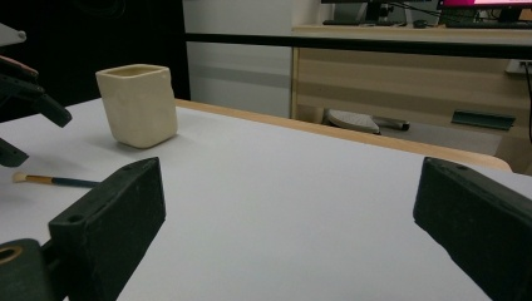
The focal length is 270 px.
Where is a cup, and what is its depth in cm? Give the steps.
Position in the image: (133, 84)
Edge pixels: (105, 112), (173, 99)
Apparent size = √((173 − 105)² + (112 − 99)²) = 69 px
True size ≈ 9.7 cm
Distance = focal length × true size ÷ apparent size = 270 × 9.7 ÷ 69 = 38.0 cm
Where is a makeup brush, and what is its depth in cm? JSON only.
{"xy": [20, 177], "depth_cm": 32.4}
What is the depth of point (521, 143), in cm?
135.5
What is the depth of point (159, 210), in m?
0.091
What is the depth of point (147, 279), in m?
0.202
